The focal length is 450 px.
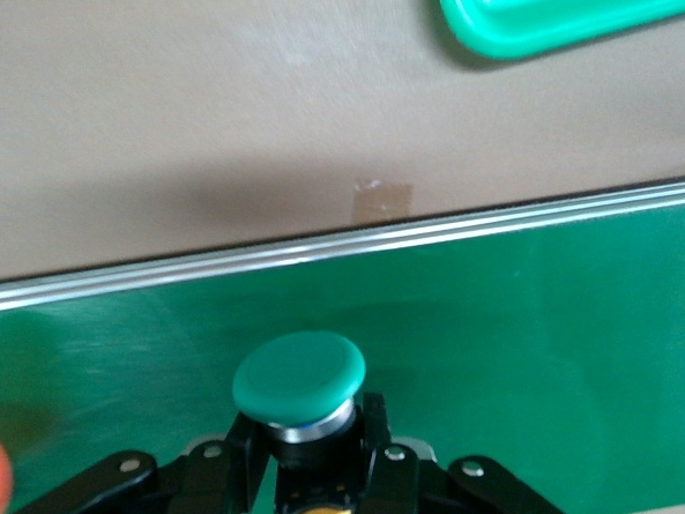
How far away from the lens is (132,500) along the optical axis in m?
0.10

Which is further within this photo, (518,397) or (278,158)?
(278,158)

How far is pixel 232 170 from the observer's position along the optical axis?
0.713 feet

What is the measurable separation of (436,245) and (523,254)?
0.112ft

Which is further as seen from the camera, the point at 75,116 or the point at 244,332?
the point at 75,116

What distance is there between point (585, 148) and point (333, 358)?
6.89 inches

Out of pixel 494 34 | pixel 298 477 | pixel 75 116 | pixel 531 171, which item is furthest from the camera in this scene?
pixel 531 171

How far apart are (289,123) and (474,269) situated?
0.364 feet

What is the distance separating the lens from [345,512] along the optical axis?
0.13 meters

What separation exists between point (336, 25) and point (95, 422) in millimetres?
195

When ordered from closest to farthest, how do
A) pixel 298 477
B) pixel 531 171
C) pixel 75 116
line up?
pixel 298 477
pixel 75 116
pixel 531 171

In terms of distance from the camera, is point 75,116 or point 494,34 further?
point 75,116

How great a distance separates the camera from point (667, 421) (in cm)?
19.4

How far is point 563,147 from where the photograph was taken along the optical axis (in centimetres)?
22.4

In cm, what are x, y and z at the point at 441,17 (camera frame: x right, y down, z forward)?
(4.5, -10.9, 20.2)

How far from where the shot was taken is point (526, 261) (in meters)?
0.17

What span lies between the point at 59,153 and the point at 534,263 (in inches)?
8.48

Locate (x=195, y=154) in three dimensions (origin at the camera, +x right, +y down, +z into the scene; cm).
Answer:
(-7.0, -4.9, 21.4)

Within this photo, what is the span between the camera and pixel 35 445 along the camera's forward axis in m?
0.17

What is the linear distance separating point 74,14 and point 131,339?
0.14 meters

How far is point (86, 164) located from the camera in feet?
0.69

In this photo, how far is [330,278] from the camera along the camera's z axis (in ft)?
0.54

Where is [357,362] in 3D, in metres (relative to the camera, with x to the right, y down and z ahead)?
(0.005, 0.033, 0.141)
